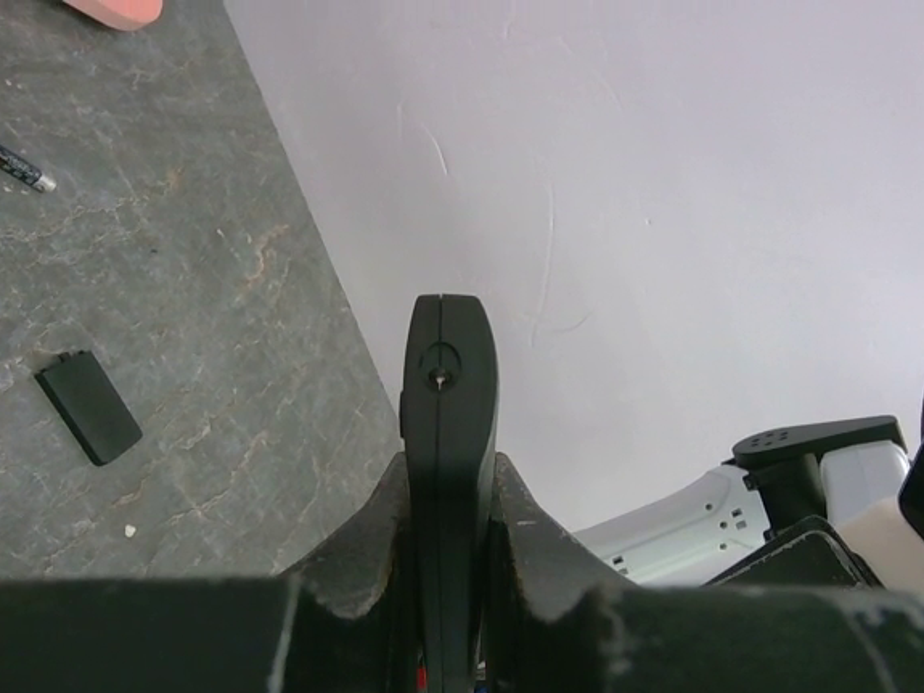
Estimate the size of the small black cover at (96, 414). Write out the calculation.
True size ≈ 5.9 cm
Endpoints: (58, 357), (121, 452)
Size in pixels = sqrt((121 - 58)^2 + (452 - 357)^2) = 114 px
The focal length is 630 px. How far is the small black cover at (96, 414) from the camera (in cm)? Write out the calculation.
Distance from the camera = focal length * true size / size in pixels = 630 * 5.9 / 114 = 32.6 cm
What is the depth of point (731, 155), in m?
0.719
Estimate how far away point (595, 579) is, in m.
0.078
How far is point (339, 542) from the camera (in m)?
0.093
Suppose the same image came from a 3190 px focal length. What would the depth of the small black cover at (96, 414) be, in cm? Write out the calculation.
Distance from the camera = focal length * true size / size in pixels = 3190 * 5.9 / 114 = 165.1 cm
